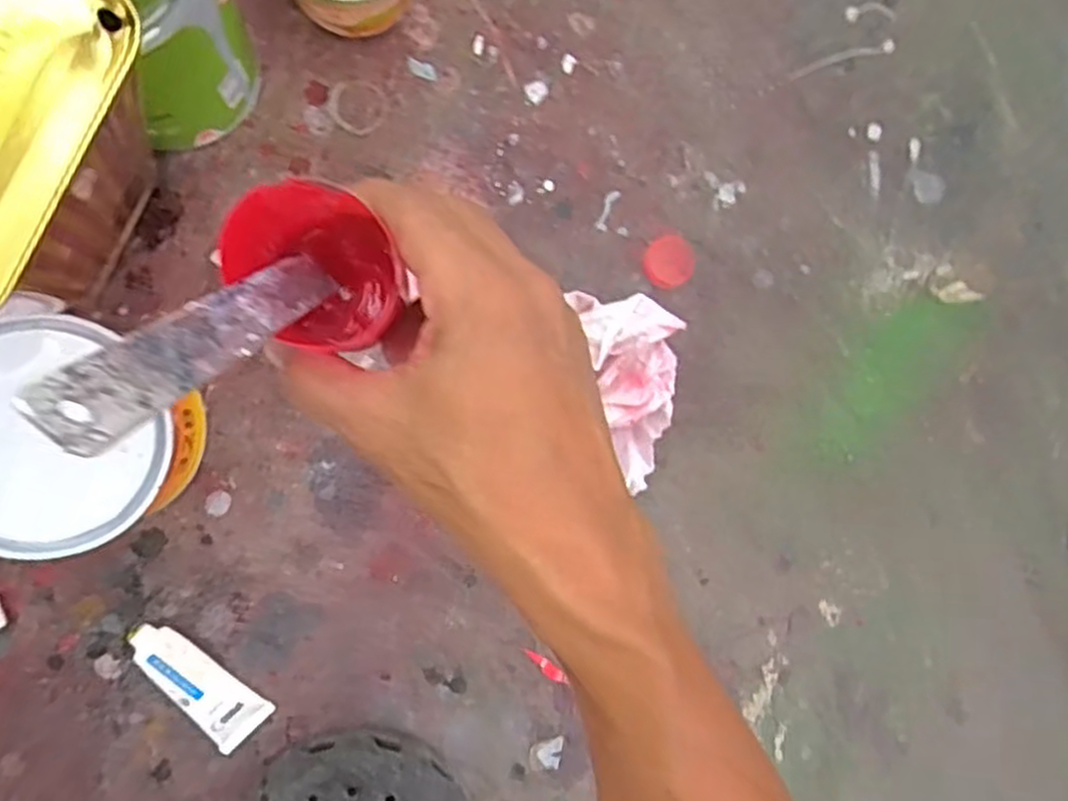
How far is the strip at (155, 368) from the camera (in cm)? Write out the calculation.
Edge pixels: (37, 430), (328, 274)
Real span ~ 9.6 cm
Span in pixels = sqrt((328 - 37)**2 + (430 - 274)**2) = 330 px
Focal length ~ 760 px
Depth = focal length * real span / span in pixels = 760 * 9.6 / 330 = 22.1 cm
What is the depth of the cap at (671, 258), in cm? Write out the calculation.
Edge pixels: (668, 233), (668, 290)
Real span ~ 3.8 cm
Span in pixels = 290 - 233 = 57 px
Depth = focal length * real span / span in pixels = 760 * 3.8 / 57 = 50.7 cm
